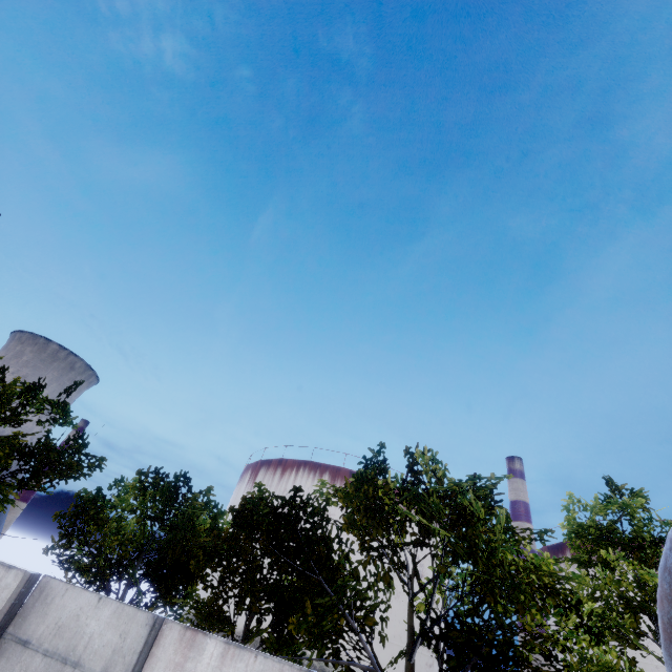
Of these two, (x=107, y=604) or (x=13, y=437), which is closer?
(x=107, y=604)

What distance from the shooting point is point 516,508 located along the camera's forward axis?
59594 millimetres

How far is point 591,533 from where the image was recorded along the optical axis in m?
11.9

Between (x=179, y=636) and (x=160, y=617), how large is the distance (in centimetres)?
49

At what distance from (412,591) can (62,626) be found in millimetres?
7721

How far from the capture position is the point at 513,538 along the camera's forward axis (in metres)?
8.23

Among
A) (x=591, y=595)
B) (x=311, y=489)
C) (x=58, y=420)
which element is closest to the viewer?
(x=591, y=595)

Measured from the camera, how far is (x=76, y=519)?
37.0ft

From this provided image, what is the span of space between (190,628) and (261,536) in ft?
13.9

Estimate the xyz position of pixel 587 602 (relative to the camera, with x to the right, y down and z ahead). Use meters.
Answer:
(7.74, 8.19, 10.34)

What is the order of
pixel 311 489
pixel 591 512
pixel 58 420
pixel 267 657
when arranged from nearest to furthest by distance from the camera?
pixel 267 657 < pixel 591 512 < pixel 58 420 < pixel 311 489

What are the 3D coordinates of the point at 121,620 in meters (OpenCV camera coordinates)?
(-3.90, 5.15, 6.10)

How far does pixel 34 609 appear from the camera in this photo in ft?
20.9

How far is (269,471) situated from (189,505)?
6584 centimetres

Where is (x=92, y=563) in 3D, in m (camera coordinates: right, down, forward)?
(-9.42, 8.81, 13.02)

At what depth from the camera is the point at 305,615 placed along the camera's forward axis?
9.95 meters

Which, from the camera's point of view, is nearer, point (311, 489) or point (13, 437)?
point (13, 437)

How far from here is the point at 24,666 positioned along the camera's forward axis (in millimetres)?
5801

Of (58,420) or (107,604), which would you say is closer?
(107,604)

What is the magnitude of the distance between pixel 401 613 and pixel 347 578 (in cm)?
6799

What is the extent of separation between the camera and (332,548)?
989 cm

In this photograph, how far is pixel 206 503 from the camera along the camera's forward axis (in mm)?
14352

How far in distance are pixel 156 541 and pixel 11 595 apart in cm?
986
